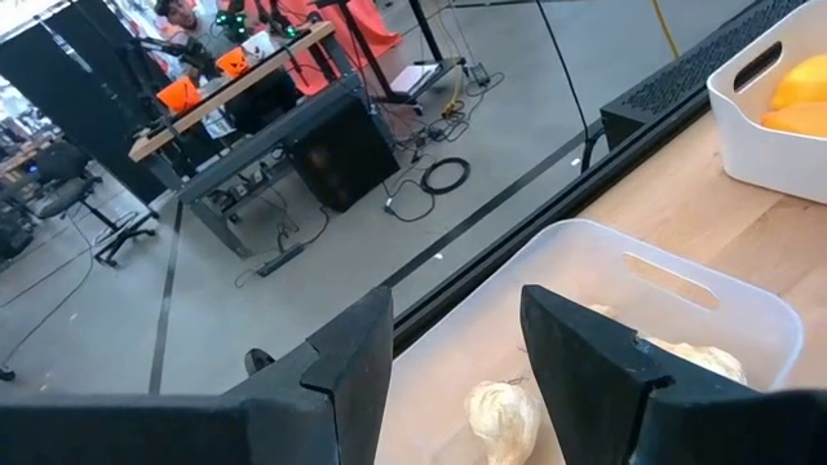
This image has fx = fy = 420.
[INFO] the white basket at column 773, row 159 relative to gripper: right: 23.9 centimetres, up: 0.7 centimetres, forward: 19.6 centimetres
